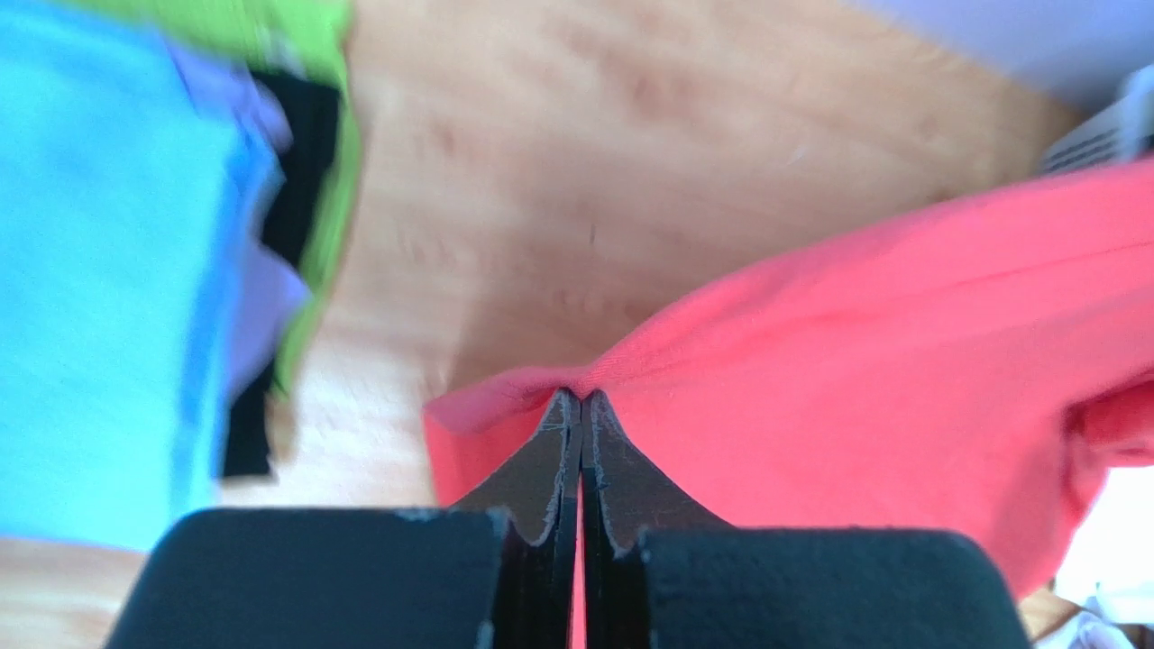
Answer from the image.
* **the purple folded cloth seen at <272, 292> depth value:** 0.33 m
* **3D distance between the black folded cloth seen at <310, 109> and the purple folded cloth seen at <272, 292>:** 0.11 m
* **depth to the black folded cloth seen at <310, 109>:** 0.33 m
